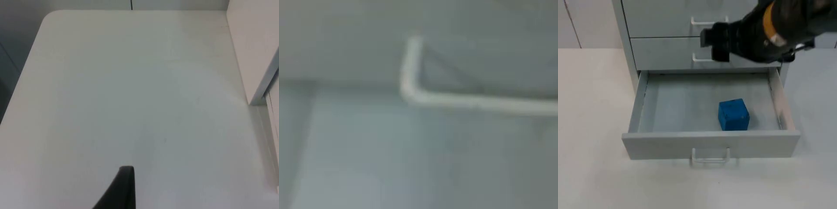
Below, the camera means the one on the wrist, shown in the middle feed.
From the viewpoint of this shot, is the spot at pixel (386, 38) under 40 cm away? Yes
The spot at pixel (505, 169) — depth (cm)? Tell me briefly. In camera coordinates, the spot at pixel (505, 169) has a depth of 33.7 cm.
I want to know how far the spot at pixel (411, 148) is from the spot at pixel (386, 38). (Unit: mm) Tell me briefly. distance from the spot at pixel (411, 148) to the spot at pixel (386, 38) is roughly 142 mm
